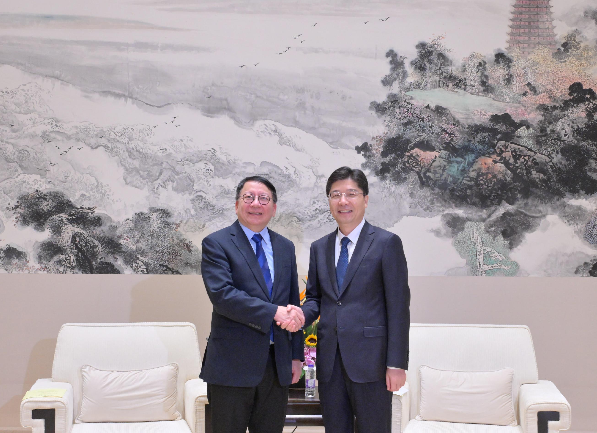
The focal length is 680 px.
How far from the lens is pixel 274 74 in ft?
15.2

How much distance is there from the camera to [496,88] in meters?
4.61

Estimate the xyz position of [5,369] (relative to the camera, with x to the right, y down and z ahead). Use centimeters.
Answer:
(-196, 102, 450)

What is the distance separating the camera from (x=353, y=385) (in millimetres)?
2842

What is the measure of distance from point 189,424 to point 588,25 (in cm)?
366

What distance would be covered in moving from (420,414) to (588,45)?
9.04 ft

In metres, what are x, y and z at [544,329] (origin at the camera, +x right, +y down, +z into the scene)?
(1.66, 0.76, 4.53)

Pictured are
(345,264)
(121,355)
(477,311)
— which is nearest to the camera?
(345,264)

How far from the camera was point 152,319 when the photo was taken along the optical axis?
453 centimetres

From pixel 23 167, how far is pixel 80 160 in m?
0.38

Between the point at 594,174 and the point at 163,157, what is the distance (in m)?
2.90

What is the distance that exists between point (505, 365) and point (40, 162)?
3235 mm

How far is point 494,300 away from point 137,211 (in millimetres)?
2475

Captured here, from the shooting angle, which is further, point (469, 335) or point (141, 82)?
point (141, 82)

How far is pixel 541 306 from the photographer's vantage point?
4.53 metres

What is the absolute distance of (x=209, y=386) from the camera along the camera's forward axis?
3017 mm

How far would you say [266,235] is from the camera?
308 centimetres

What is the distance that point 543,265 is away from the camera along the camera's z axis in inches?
179

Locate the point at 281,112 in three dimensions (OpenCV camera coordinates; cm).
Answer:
(-12, -70, 461)

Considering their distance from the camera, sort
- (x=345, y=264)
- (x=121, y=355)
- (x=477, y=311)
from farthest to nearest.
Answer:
(x=477, y=311)
(x=121, y=355)
(x=345, y=264)

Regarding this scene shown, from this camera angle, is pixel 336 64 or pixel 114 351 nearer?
pixel 114 351

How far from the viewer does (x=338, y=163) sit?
4.58 meters

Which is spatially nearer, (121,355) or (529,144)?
(121,355)
